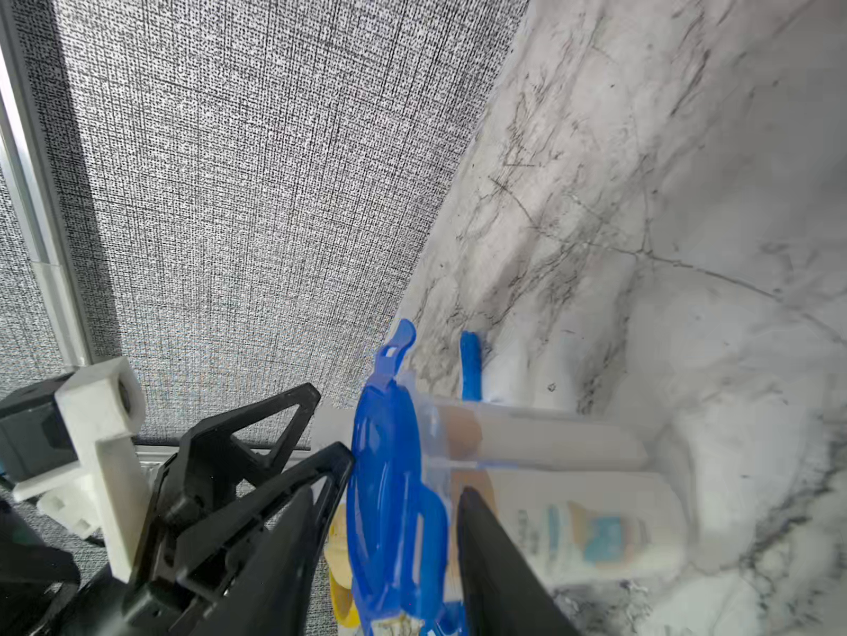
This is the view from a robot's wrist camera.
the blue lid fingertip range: 2.0 centimeters
